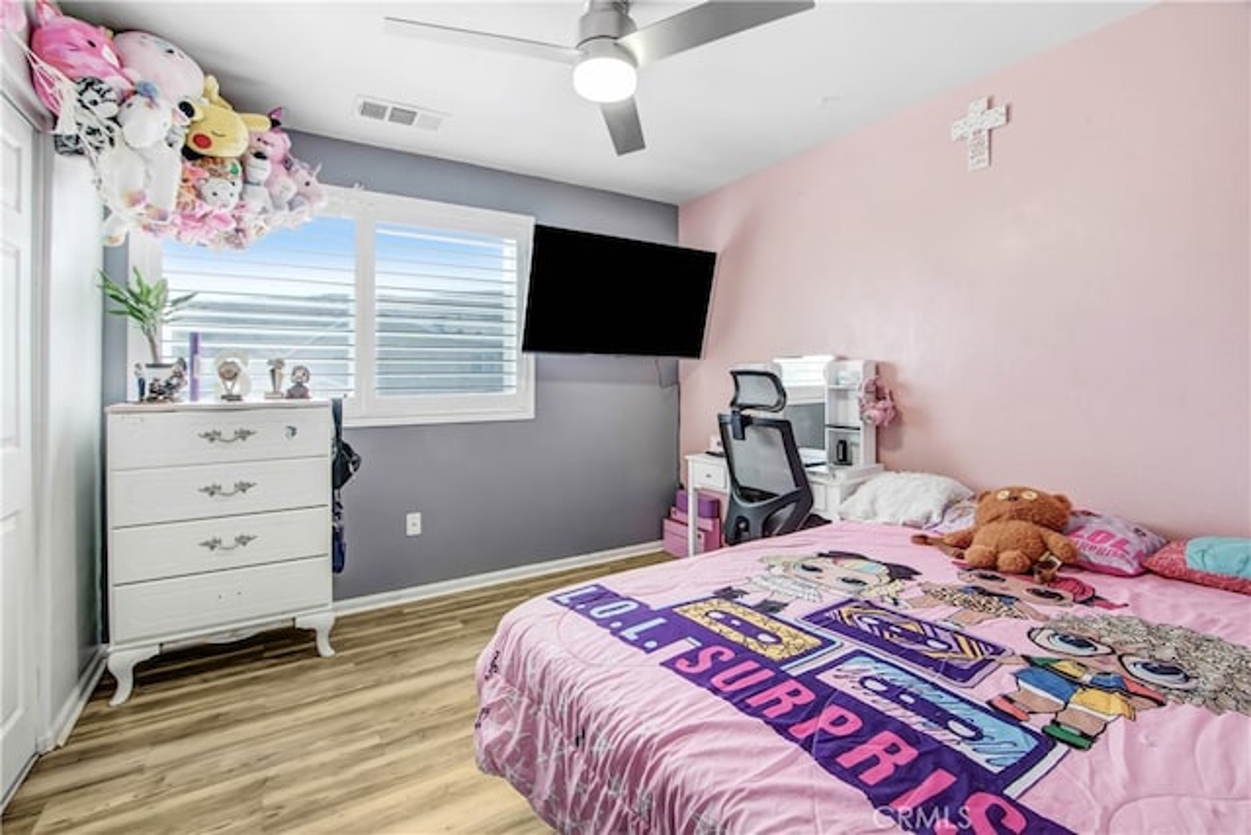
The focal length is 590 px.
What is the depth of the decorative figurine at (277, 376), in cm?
271.3
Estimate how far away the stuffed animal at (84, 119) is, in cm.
180.5
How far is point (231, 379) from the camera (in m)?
2.510
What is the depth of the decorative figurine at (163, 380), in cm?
240.2
